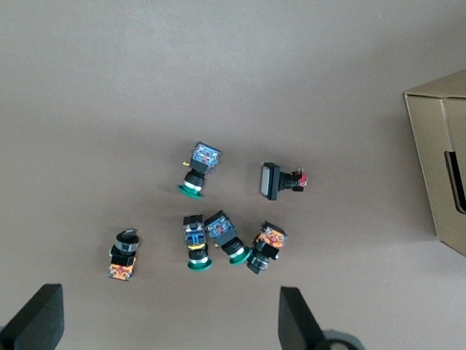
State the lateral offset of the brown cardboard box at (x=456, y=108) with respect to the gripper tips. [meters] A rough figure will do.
For the brown cardboard box at (x=456, y=108): 0.32 m to the right.
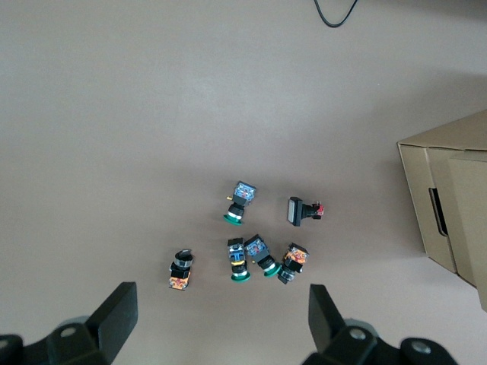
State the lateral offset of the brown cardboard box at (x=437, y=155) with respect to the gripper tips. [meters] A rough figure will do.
For the brown cardboard box at (x=437, y=155): 0.31 m to the right.
